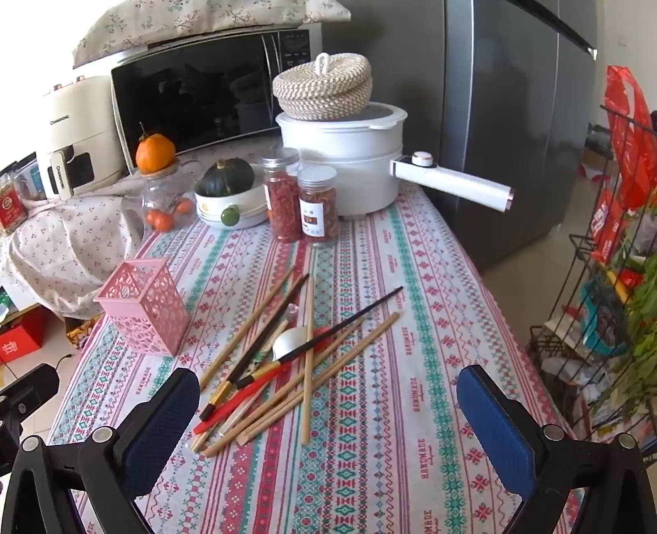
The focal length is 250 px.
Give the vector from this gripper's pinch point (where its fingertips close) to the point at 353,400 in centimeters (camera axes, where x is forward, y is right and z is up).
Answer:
(15.3, 2.2, -8.7)

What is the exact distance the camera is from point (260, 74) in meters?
0.553

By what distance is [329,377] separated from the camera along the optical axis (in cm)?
30.3

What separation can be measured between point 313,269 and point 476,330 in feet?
0.798

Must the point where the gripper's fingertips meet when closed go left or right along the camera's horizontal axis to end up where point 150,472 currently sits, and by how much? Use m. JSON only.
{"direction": "left", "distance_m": 0.052}

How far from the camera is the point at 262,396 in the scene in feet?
0.944

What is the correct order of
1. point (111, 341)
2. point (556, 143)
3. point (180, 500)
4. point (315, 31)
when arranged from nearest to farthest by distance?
1. point (180, 500)
2. point (111, 341)
3. point (315, 31)
4. point (556, 143)

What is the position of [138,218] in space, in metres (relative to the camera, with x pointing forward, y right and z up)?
(0.601, -0.452, 0.135)

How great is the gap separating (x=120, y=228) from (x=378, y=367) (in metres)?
0.647

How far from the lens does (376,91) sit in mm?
684

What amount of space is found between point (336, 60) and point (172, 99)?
1.150 ft

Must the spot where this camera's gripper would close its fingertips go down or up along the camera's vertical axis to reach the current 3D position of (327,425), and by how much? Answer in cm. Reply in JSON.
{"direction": "down", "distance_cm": 10.5}

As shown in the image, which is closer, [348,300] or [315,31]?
[348,300]

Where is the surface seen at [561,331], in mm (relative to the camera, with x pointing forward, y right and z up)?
(362, 358, -86)

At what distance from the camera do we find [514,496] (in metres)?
0.174

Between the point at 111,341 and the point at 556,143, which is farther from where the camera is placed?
the point at 556,143

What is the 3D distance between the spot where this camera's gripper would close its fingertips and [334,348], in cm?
20.8

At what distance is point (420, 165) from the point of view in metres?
0.466

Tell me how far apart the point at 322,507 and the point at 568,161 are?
1311 millimetres

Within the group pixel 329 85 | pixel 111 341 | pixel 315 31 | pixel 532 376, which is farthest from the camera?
pixel 315 31

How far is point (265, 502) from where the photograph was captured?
20.1cm

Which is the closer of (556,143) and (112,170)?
(112,170)

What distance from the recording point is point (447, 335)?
1.101 ft

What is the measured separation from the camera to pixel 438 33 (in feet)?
1.438

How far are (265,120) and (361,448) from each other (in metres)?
0.679

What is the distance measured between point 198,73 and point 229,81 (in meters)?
0.074

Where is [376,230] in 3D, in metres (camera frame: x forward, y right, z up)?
(0.518, 0.081, 0.080)
